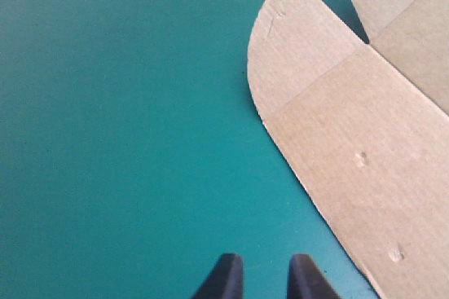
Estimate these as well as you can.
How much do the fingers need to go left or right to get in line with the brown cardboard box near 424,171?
My estimate is 10 cm right.

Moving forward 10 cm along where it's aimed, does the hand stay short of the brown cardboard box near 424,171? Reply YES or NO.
YES

